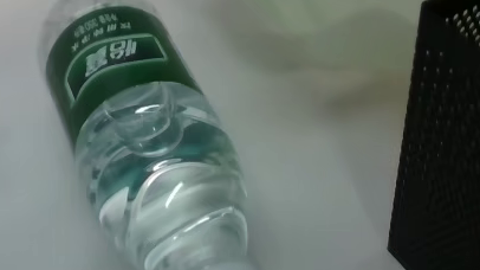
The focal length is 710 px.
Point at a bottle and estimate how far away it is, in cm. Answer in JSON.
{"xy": [155, 154], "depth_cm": 25.2}
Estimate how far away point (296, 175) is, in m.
0.310
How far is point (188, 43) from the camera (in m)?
0.376
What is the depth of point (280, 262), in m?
0.284
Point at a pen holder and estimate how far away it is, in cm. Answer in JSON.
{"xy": [465, 224], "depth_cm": 22.0}
